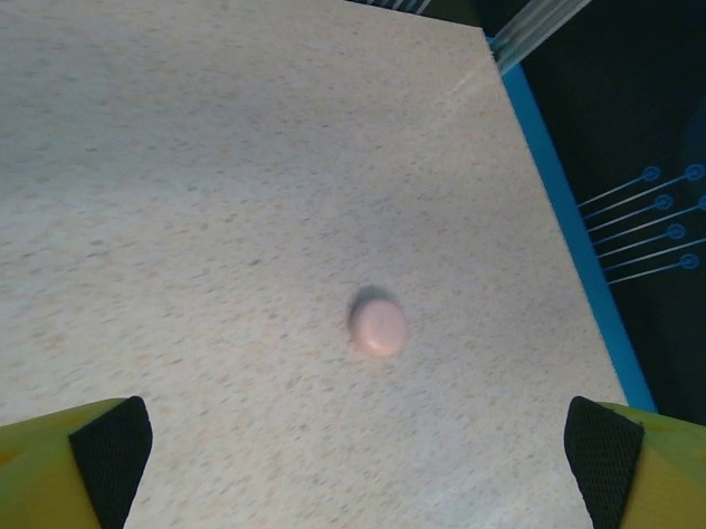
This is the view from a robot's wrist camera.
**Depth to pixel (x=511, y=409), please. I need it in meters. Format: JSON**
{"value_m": 0.417}

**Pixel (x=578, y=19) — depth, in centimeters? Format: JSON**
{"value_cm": 55.5}

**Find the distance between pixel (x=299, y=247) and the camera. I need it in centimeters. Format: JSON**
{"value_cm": 36.1}

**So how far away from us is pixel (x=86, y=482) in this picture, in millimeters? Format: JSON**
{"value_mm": 74}

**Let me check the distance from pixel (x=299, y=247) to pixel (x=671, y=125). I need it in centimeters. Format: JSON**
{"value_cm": 44.6}

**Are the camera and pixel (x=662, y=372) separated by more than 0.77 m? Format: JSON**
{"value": false}

